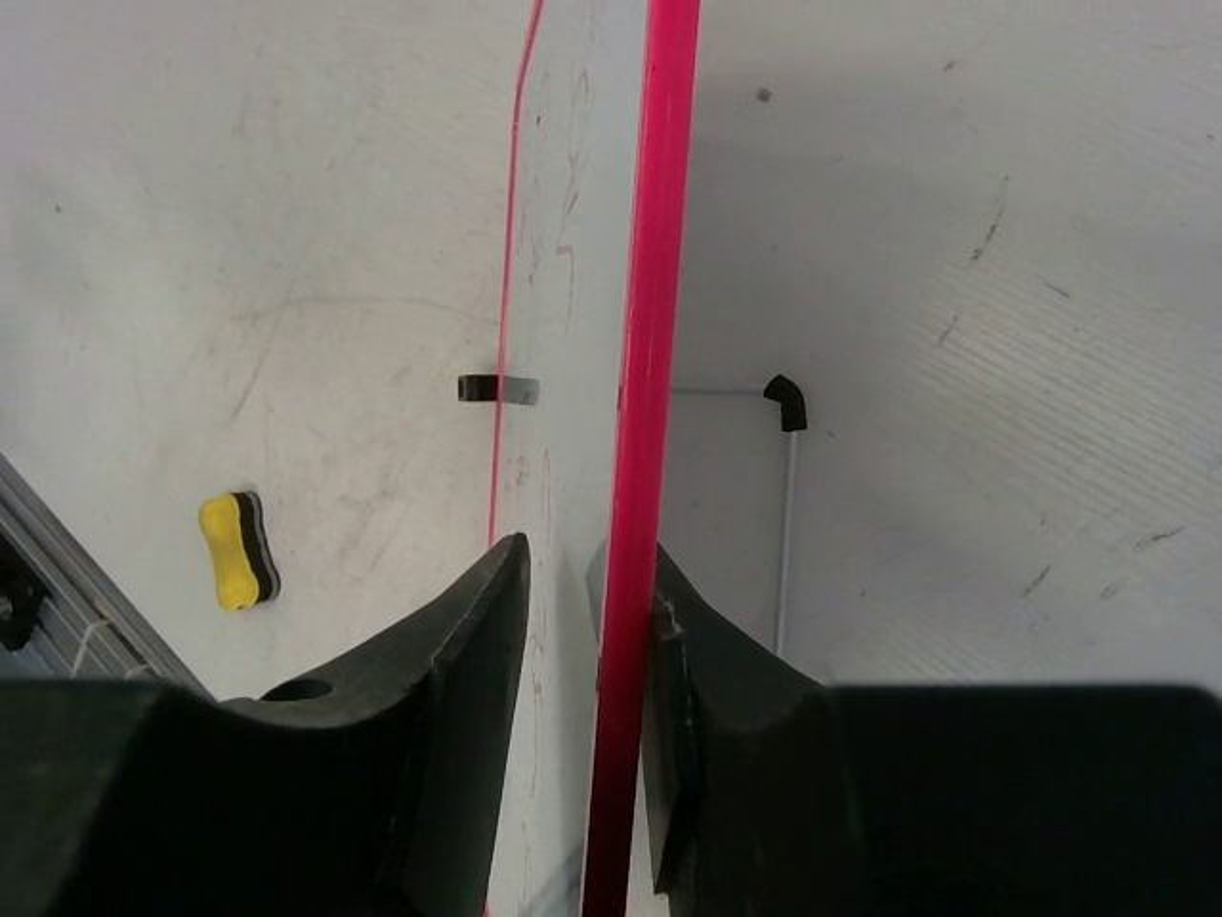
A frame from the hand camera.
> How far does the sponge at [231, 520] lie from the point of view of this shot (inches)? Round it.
I'd say 18 in.
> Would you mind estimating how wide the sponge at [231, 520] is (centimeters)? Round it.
That'd be about 3 cm.
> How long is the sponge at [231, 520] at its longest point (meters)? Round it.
0.07 m end to end.
